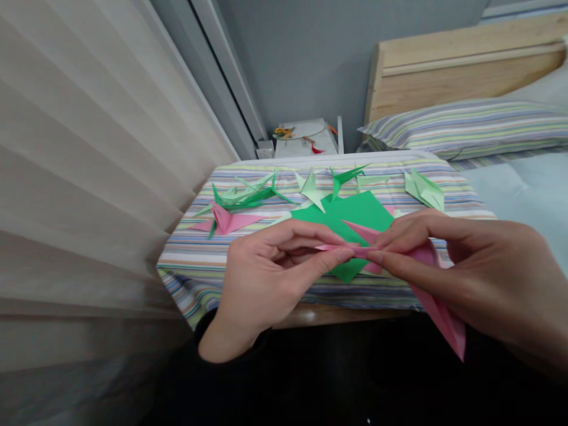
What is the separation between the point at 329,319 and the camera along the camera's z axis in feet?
1.33

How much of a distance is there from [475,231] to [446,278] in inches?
1.56

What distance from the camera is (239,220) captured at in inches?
12.74

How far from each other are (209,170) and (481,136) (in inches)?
32.88

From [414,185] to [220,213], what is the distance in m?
0.33

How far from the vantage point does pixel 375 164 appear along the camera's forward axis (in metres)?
0.39

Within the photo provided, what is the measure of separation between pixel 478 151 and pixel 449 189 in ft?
1.72

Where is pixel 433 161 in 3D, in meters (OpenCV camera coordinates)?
(0.298, -0.138, 0.346)

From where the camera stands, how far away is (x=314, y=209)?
0.31 meters

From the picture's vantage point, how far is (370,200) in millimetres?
297

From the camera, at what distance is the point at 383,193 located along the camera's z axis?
31.5cm

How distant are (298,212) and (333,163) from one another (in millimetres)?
194

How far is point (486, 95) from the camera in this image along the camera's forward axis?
75.9 cm

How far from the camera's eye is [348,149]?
119.1 cm

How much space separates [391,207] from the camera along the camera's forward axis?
0.28m

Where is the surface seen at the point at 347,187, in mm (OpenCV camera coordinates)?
(120, -63, 343)

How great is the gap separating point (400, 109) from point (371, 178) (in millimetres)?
821

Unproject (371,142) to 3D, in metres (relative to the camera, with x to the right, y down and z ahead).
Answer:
(0.439, -0.469, 0.900)
